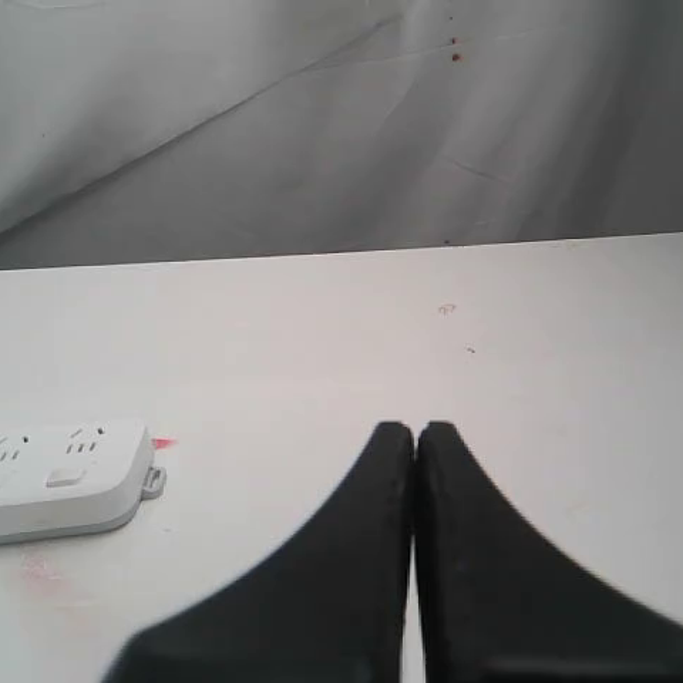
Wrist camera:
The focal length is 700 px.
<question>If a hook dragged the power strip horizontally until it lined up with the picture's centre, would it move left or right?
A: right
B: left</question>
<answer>A</answer>
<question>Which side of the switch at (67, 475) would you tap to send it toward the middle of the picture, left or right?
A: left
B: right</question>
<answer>A</answer>
